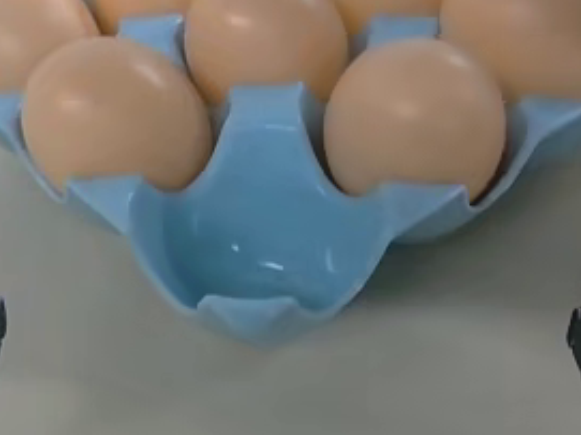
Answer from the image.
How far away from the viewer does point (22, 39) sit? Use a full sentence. Point (22, 39) is at a depth of 0.210 m.
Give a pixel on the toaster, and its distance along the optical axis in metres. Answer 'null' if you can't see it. null
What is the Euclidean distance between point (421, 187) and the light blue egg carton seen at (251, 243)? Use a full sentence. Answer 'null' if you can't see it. The real-world distance between point (421, 187) and the light blue egg carton seen at (251, 243) is approximately 0.039 m.
